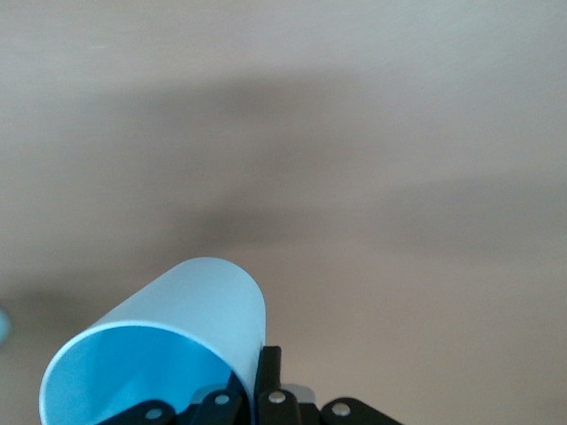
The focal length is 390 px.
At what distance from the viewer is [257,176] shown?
0.338m

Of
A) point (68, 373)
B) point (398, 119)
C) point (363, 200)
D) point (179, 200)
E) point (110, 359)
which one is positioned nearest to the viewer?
point (68, 373)

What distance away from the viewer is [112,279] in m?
0.401

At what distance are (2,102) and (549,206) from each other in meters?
0.475

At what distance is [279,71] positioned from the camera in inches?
11.90

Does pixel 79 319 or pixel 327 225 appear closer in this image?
pixel 327 225

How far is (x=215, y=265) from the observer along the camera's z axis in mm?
180

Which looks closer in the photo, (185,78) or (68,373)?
(68,373)

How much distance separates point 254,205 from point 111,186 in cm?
13.5

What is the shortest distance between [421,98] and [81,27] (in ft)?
0.895

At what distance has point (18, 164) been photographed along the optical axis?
366 millimetres

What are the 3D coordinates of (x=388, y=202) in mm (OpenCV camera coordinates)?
(89, -8, 330)

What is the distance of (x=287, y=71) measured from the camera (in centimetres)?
30.2

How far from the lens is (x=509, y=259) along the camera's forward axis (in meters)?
0.333

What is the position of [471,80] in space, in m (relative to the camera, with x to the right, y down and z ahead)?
(0.138, -0.097, 0.286)

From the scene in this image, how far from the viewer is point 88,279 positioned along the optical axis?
0.406m

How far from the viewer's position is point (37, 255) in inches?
15.88

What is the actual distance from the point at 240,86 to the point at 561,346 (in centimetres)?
37.6

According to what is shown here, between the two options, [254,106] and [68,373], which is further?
[254,106]

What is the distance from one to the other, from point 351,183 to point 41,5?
0.935 feet

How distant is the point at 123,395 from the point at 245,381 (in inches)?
2.81

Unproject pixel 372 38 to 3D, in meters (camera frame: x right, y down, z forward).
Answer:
(0.065, -0.127, 0.285)

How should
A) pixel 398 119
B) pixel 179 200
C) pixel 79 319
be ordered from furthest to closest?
pixel 79 319
pixel 179 200
pixel 398 119
